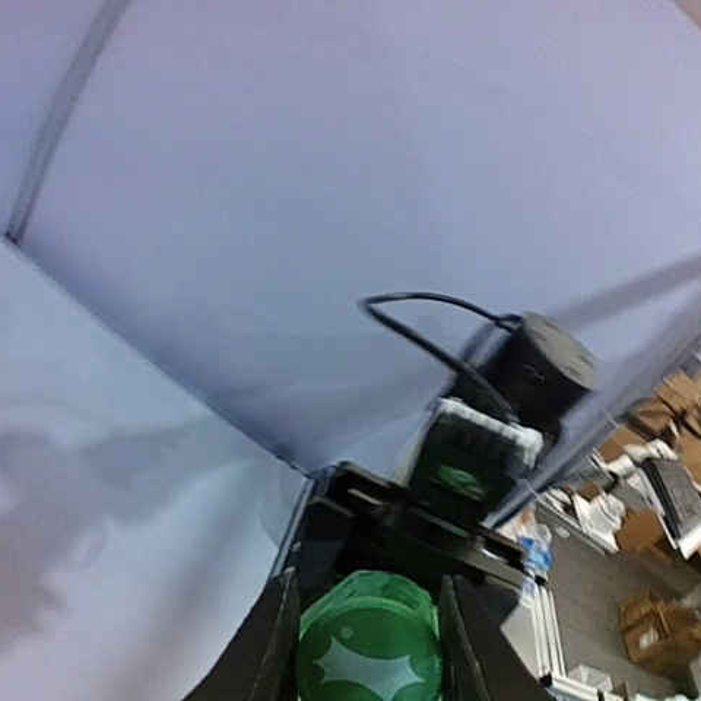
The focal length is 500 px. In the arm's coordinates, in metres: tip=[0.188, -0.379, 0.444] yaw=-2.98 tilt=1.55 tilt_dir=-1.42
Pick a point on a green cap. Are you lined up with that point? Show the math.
Green cap: pixel (368, 636)
Where the gripper would land if lowered vertically: (369, 601)
Offset right in the image ≈ -0.001 m
Offset up in the image ≈ -0.009 m
Image right, in the arm's axes = (cos(yaw), sin(yaw)) = (cos(-2.98), sin(-2.98)) = (-0.987, -0.161)
Image up, in the arm's axes = (-sin(yaw), cos(yaw)) = (0.161, -0.987)
Move = offset right × image right + offset up × image up = -0.001 × (-0.987, -0.161) + (-0.009) × (0.161, -0.987) = (0.000, 0.009) m
Target = tip + move = (0.188, -0.379) + (0.000, 0.009) = (0.188, -0.370) m
Length of the move = √(0.000² + 0.009²) = 0.009 m
Lined up (within 0.02 m)? 0.009 < 0.02, so yes
